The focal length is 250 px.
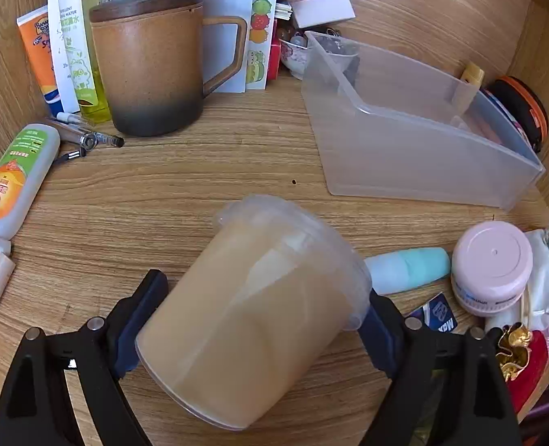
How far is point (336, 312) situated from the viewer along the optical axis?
8.1cm

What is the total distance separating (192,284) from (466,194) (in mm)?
232

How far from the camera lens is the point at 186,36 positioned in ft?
0.414

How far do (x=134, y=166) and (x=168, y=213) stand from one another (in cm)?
5.5

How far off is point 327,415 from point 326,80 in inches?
7.99

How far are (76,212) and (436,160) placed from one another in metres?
0.250

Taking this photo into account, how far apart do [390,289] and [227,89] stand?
0.234 meters

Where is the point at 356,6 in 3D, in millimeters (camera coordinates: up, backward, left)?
(300, -239, -126)

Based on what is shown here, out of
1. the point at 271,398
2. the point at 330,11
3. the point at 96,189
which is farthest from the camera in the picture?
the point at 330,11

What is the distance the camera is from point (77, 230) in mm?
124

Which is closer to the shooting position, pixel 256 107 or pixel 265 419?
pixel 265 419

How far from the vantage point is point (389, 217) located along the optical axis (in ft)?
0.554

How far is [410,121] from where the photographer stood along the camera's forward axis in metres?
0.115

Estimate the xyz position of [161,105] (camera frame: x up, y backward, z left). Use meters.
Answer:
(0.086, -0.155, 0.082)

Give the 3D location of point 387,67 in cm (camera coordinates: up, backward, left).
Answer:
(17.2, -22.1, -13.2)

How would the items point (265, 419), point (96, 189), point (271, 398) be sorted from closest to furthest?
point (271, 398)
point (265, 419)
point (96, 189)

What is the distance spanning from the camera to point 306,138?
0.668 feet

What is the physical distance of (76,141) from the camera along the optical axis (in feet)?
0.504

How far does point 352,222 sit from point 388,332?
0.318ft

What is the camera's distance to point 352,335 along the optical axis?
0.119 m

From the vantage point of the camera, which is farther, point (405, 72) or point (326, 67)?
point (405, 72)

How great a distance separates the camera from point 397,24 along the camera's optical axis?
0.842 ft

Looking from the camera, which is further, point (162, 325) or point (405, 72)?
point (405, 72)
